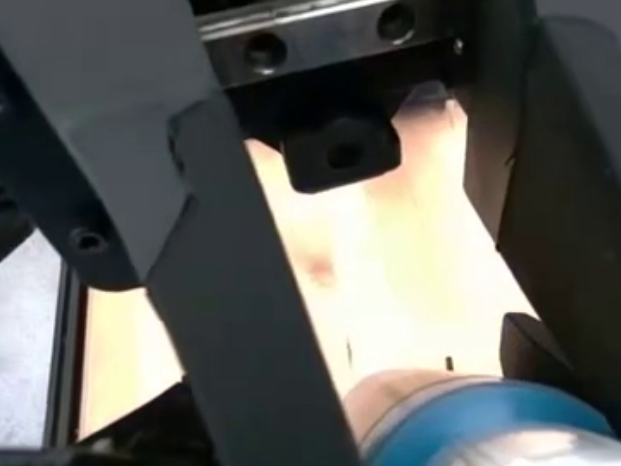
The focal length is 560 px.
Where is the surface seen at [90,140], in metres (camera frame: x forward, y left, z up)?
(0.062, 0.023, 0.010)

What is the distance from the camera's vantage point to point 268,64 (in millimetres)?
93

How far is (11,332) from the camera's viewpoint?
1.446m

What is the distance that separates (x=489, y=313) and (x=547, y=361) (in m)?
0.422

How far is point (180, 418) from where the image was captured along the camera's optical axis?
67mm

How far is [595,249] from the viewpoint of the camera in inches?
2.69

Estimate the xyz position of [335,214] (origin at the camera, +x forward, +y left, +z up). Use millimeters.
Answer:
(563, -26, 18)

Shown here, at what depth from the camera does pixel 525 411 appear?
0.071 m

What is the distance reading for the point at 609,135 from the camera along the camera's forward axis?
6.1 centimetres

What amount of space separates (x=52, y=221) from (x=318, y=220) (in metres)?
0.478

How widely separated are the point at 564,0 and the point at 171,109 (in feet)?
0.152

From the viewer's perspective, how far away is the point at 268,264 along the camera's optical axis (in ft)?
0.193

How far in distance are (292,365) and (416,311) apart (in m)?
0.451

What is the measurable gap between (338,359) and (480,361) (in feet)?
0.393

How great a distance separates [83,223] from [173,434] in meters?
0.039

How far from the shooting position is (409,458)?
0.222 feet

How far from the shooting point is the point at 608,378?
70mm

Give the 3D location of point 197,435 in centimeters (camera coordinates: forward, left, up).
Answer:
(6.2, 1.2, -2.2)
